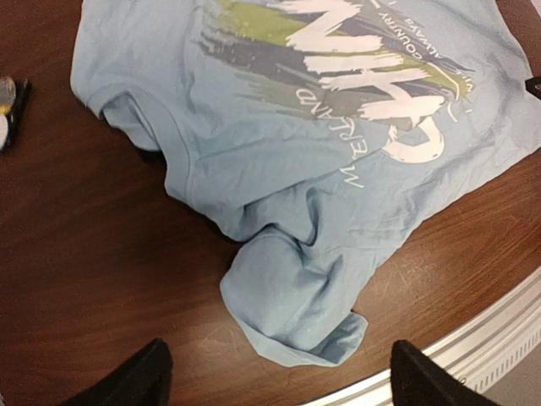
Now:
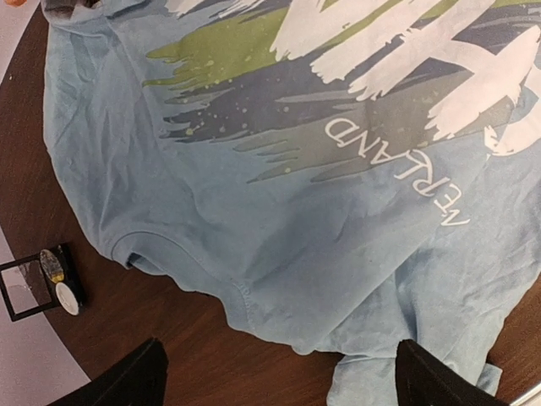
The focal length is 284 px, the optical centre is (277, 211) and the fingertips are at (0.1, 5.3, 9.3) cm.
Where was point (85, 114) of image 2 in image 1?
[132, 1]
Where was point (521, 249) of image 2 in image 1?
[396, 217]
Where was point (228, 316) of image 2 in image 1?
[167, 180]
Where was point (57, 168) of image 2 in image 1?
[84, 19]
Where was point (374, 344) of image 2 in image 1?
[286, 219]
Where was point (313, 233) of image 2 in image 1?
[268, 134]
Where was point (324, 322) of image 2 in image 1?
[256, 187]
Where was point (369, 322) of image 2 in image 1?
[286, 205]
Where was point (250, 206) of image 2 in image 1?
[231, 105]
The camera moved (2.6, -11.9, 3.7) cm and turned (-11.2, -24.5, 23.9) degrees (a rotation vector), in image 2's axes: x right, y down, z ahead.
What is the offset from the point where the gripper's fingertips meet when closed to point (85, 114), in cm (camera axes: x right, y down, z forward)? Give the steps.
In image 1: (132, 1)
Lens distortion: too large to triangulate
Estimated depth ≈ 19.7 cm
Right of the camera ≈ -16.5 cm
Down from the camera ≈ -8.3 cm
From the fingertips = (right, down, depth) − fingertips = (-16.5, -8.3, 19.7) − (0.1, 5.3, 9.3) = (-16.6, -13.6, 10.4) cm
Would the fingertips close on that exact spot? no
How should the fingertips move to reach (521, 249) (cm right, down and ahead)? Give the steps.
In image 1: (396, 217)
Lens distortion: too large to triangulate
Estimated depth ≈ 12.8 cm
Right of the camera ≈ 14.8 cm
Down from the camera ≈ 2.3 cm
From the fingertips = (right, down, depth) − fingertips = (14.8, 2.3, 12.8) − (0.1, 5.3, 9.3) = (14.7, -3.0, 3.5) cm
Would the fingertips close on that exact spot? no
